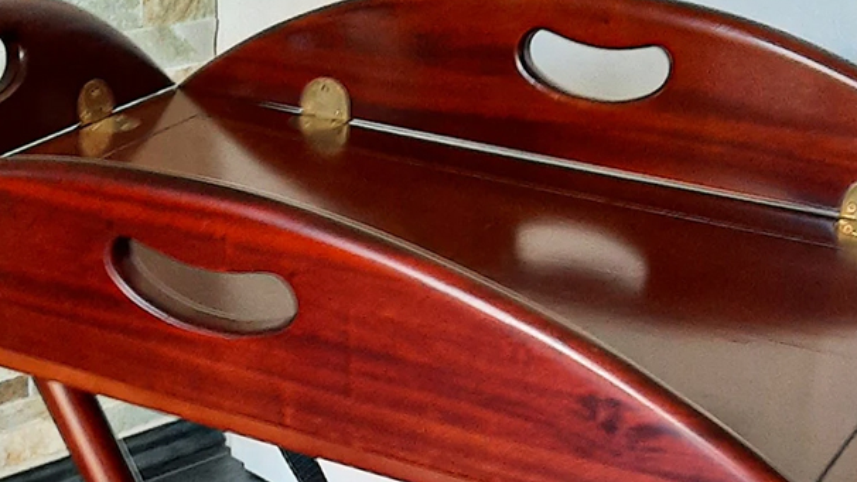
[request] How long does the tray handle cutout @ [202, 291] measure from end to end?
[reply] approx. 0.11 m
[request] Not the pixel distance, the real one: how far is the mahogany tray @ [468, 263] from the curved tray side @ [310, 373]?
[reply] approx. 0.20 m
